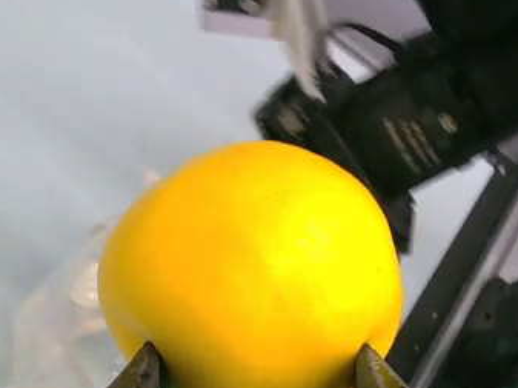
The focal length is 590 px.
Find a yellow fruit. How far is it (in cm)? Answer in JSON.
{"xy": [254, 265], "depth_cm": 12.5}
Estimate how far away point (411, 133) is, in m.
0.263
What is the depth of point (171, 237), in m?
0.129
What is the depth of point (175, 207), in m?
0.133
